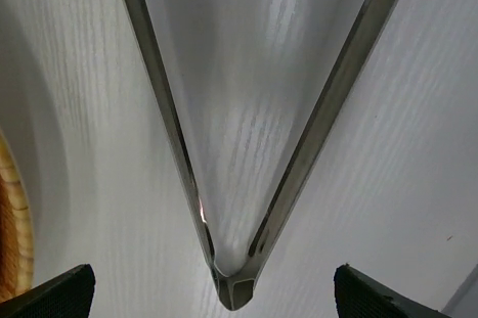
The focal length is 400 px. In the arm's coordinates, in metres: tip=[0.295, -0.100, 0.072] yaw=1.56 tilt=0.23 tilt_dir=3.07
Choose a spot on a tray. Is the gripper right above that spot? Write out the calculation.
Tray: at (1, 201)
Going straight down, the gripper lands at: (210, 187)
Error right in the image: about -0.093 m
Error up in the image: about 0.003 m
Image right, in the arm's axes = (cos(yaw), sin(yaw)) = (cos(1.56), sin(1.56)) = (0.011, 1.000)
Image up, in the arm's axes = (-sin(yaw), cos(yaw)) = (-1.000, 0.011)
Move = error right * image right + error up * image up = -0.093 * (0.011, 1.000) + 0.003 * (-1.000, 0.011) = (-0.004, -0.093) m
Target = tip + move = (0.295, -0.100) + (-0.004, -0.093) = (0.291, -0.193) m
Length of the move = sqrt((-0.004)^2 + (-0.093)^2) = 0.093 m
Lined up (within 0.02 m)? 0.093 >= 0.02, so no
